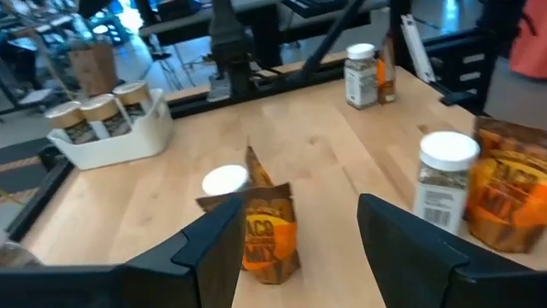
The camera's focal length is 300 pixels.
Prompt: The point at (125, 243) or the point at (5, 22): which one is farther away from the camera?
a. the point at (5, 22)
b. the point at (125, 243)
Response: a. the point at (5, 22)

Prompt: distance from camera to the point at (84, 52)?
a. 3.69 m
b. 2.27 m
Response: b. 2.27 m

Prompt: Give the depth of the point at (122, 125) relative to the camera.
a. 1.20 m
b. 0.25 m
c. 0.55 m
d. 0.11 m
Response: c. 0.55 m

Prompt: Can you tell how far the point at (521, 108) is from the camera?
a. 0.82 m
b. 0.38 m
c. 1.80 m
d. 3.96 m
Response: c. 1.80 m

